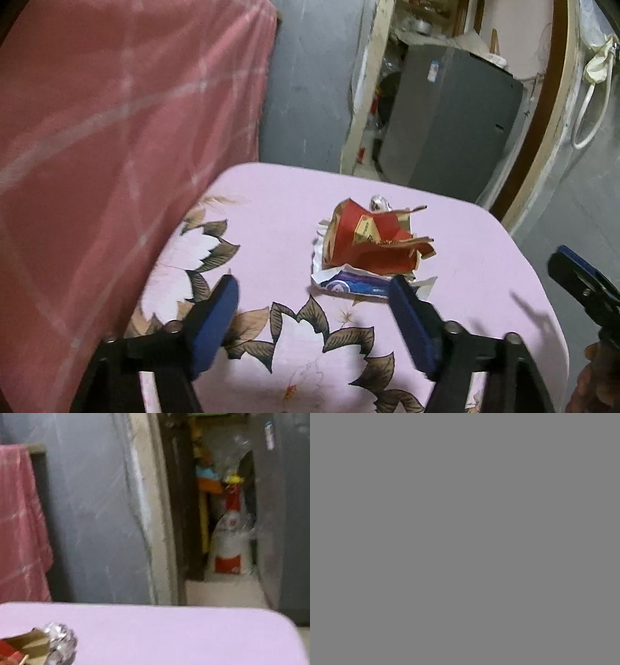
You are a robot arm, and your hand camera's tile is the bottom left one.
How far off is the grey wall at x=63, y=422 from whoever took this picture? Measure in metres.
0.578 m

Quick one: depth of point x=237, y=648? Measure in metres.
0.254 m

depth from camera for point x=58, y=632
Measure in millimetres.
267 mm

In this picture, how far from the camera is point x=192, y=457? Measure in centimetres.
135.3 cm

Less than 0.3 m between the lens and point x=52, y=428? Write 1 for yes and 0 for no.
0

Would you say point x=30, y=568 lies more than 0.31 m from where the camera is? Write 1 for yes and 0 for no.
1

